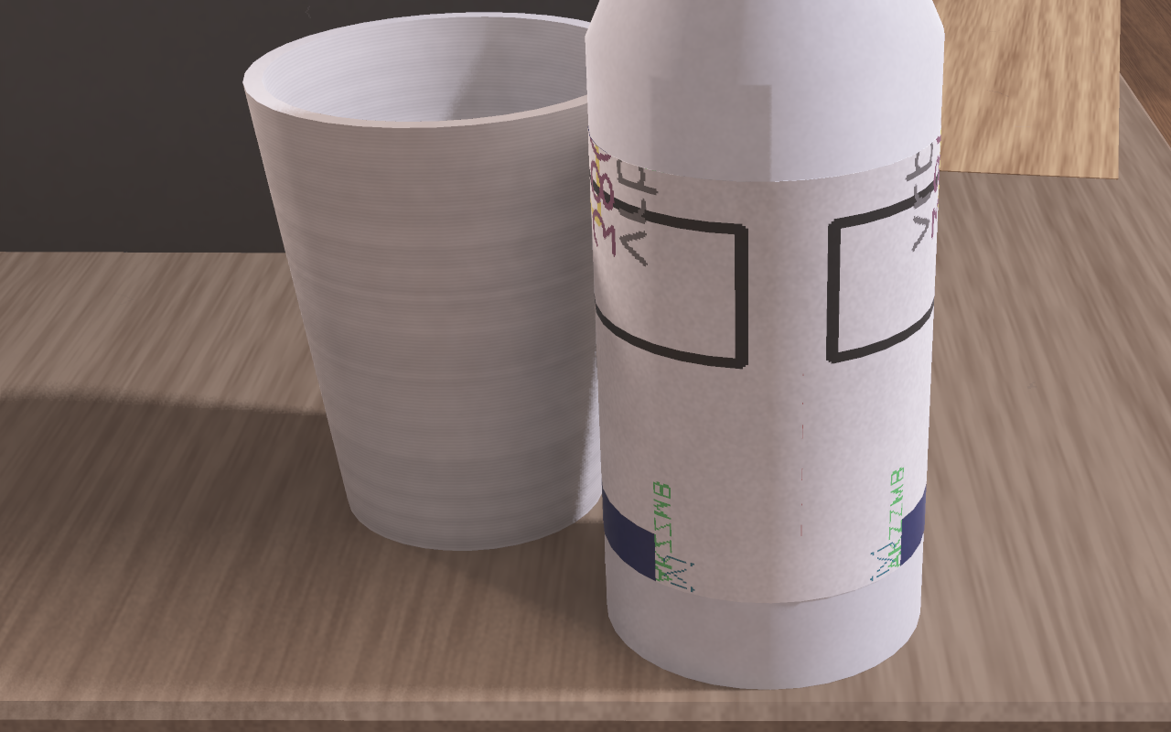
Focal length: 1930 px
1. Is the cup near [444, 265] more remote from the camera than point [35, 27]? (Y/N)
N
2. How far is point [255, 499] from the cup near [444, 265]? I need it in mm.
Going straight from point [255, 499] to the cup near [444, 265] covers 73 millimeters.
3. What's the distance from my viewpoint to point [8, 179]? I need it in mm.
The camera sees point [8, 179] at a depth of 451 millimeters.
